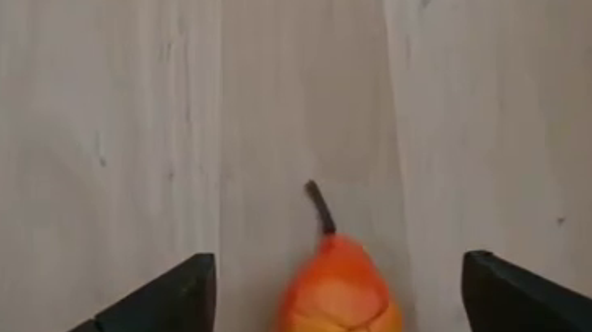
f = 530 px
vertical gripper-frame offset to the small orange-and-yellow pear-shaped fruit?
Down: 0.5 centimetres.

